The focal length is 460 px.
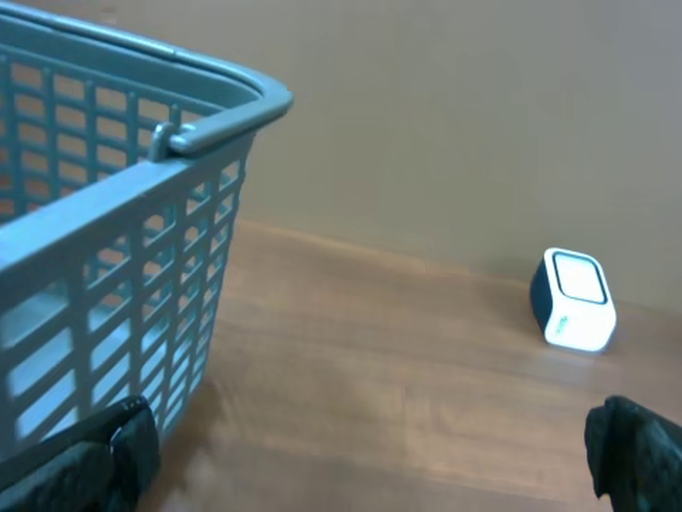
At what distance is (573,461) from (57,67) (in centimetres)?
56.1

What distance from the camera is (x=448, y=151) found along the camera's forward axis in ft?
2.074

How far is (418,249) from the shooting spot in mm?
715

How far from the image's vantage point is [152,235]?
22.4cm

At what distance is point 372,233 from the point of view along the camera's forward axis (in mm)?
711

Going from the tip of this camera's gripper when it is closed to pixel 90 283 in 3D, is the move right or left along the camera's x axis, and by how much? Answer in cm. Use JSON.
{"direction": "left", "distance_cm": 10.2}

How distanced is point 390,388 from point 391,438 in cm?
6.0

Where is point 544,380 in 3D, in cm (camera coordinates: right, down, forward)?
(24.2, 14.8, 52.8)

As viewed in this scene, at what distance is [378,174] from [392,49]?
0.548 feet

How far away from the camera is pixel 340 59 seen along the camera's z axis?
0.587 metres

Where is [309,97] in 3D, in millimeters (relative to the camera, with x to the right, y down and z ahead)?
(-41, -210, 617)

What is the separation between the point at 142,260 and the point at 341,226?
0.509 m

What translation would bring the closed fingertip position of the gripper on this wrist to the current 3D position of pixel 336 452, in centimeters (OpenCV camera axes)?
(-1.1, 13.8, 30.8)

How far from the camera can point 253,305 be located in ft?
1.818

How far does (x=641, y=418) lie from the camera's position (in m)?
0.078

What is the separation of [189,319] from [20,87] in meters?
0.233

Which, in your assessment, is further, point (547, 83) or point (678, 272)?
point (678, 272)

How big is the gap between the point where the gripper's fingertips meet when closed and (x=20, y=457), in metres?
0.059

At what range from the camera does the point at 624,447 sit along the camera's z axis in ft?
0.271

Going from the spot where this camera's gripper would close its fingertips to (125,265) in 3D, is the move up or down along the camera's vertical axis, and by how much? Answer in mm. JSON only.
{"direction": "up", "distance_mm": 30}

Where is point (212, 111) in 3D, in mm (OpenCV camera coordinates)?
(-90, -102, 334)

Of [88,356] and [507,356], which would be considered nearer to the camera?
[88,356]

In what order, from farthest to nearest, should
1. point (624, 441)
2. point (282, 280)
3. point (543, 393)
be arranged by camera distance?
point (282, 280) → point (543, 393) → point (624, 441)

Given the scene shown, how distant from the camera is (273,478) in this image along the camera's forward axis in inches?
14.74

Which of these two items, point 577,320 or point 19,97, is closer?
point 19,97

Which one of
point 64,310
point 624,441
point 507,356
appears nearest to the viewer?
point 624,441

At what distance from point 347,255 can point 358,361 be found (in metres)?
0.217
